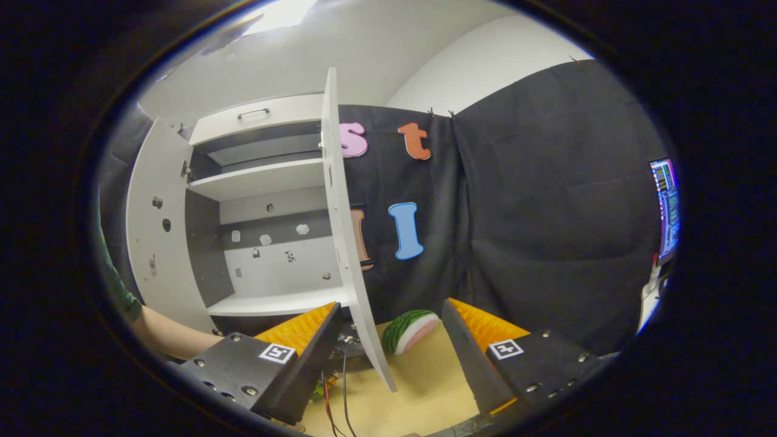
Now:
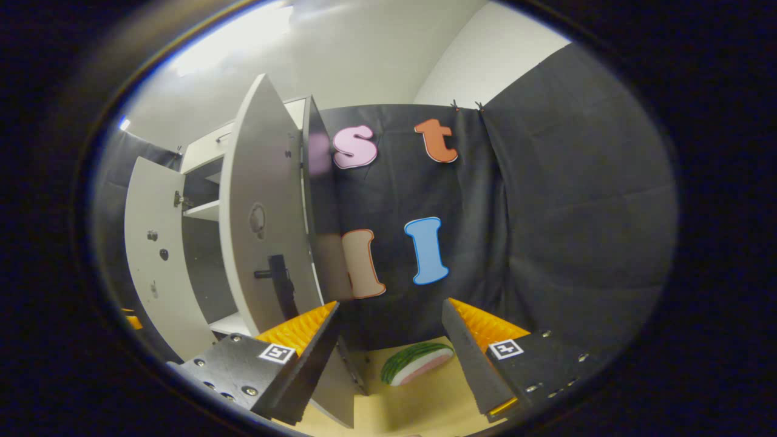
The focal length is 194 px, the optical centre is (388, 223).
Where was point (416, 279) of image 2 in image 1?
[398, 254]
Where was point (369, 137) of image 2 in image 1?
[361, 133]
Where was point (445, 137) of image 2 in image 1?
[422, 138]
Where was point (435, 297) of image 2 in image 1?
[415, 271]
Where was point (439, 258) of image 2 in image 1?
[416, 237]
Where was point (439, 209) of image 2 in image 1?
[415, 197]
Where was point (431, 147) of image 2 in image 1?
[410, 146]
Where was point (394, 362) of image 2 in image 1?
[394, 327]
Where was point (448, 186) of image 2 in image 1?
[422, 178]
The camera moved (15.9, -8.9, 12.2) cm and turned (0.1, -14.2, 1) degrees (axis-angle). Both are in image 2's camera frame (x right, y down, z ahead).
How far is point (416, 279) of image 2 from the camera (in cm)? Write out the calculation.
In image 1: (398, 254)
Lens distortion: too large to triangulate
Estimated depth ≈ 75.4 cm
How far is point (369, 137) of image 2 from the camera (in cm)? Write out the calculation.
In image 1: (361, 133)
Lens distortion: too large to triangulate
Estimated depth ≈ 79.1 cm
